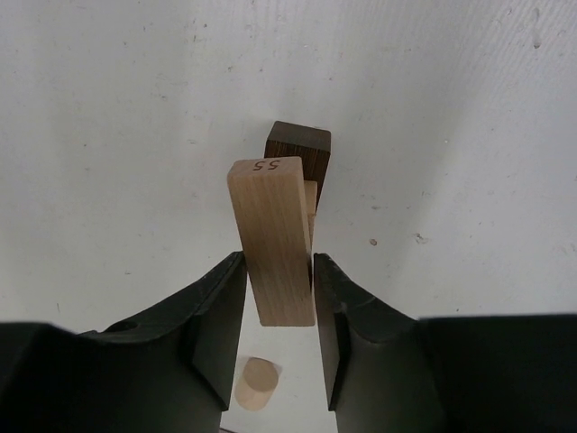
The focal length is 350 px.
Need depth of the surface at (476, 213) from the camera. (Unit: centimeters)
19.8
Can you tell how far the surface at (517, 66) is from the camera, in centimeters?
15.6
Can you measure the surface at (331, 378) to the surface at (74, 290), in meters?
0.251
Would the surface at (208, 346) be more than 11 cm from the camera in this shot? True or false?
false
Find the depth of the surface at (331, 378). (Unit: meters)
0.089
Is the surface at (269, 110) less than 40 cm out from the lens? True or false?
true
